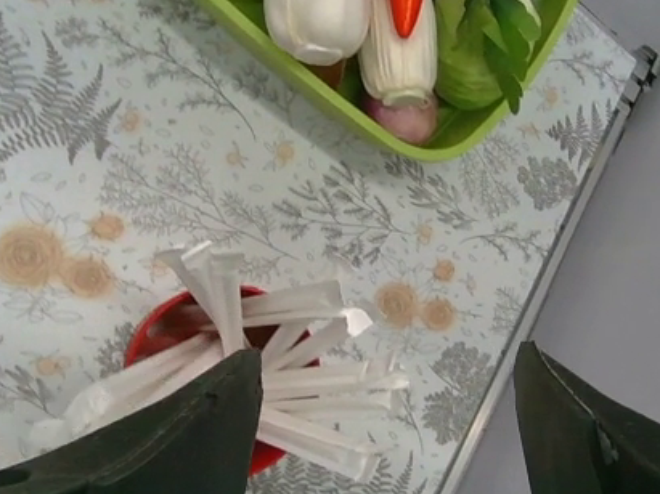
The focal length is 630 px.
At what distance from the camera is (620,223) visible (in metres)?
0.577

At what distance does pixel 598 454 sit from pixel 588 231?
57.3cm

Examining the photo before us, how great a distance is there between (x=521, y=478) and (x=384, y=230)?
23.5cm

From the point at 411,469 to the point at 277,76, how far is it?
0.348 meters

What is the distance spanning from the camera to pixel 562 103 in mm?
610

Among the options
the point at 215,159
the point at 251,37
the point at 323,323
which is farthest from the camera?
the point at 215,159

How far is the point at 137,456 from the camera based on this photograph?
8.5 cm

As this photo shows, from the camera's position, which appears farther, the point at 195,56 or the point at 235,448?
the point at 195,56

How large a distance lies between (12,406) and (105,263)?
0.115 metres

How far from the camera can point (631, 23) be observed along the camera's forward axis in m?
0.632

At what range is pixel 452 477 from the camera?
53.8 centimetres

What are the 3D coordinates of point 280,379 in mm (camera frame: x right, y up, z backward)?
(-28, -75, -359)

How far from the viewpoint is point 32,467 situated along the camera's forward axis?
0.082m

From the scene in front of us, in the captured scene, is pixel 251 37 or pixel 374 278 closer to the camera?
pixel 251 37

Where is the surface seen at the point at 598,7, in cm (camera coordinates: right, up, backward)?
(27.8, 25.0, -64.0)

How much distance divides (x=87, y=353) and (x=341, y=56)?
0.900 ft

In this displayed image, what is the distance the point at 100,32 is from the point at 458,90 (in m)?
0.269

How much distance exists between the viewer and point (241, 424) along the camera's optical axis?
12.9cm

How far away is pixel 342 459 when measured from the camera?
1.040 feet

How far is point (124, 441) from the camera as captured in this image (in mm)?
91

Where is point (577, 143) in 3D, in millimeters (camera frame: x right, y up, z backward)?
(245, 103, -610)

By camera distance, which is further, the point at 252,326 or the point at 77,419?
the point at 252,326

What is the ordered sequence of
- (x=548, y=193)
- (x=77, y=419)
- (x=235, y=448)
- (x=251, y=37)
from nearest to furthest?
(x=235, y=448), (x=77, y=419), (x=251, y=37), (x=548, y=193)
